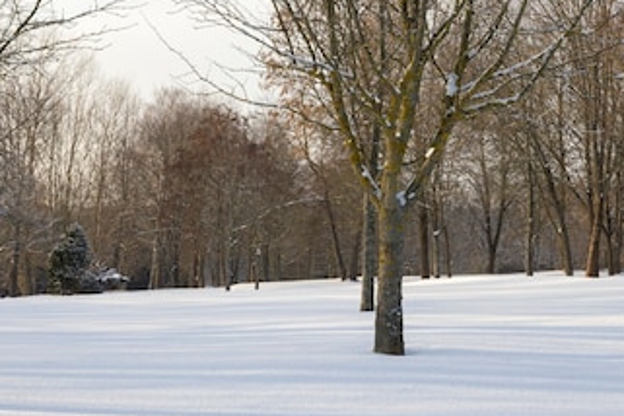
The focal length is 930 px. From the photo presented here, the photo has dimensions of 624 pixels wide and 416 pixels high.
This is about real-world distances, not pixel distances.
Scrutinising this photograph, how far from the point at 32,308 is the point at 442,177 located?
22.2m

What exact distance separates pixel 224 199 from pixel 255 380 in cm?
3138

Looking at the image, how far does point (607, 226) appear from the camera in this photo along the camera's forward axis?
33871 millimetres

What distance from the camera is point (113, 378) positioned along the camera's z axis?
8.81m

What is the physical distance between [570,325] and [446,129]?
3.66 metres

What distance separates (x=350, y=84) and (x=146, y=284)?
4758cm

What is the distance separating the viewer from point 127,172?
47585 millimetres

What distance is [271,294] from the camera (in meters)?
24.7

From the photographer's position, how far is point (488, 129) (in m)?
33.8

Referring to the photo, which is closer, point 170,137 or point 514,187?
point 514,187

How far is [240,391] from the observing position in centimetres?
798

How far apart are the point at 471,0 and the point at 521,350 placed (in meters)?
3.80

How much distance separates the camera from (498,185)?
4028 cm

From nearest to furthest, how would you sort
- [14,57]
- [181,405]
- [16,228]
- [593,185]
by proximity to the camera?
[181,405], [14,57], [593,185], [16,228]

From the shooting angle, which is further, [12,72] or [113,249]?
[113,249]

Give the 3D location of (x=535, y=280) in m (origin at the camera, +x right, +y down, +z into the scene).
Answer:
(5.89, 1.92, 24.44)

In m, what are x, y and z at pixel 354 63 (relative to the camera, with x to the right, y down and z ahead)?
(0.48, -1.64, 10.51)

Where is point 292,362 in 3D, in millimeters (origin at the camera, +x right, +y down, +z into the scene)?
(-196, 1574, 9549)

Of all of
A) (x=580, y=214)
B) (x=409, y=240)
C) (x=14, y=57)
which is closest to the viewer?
(x=14, y=57)

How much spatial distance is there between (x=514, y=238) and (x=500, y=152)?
24.4 m

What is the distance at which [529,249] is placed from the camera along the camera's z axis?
34010mm

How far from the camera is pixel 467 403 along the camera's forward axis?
738cm

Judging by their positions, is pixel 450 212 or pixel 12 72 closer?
pixel 12 72
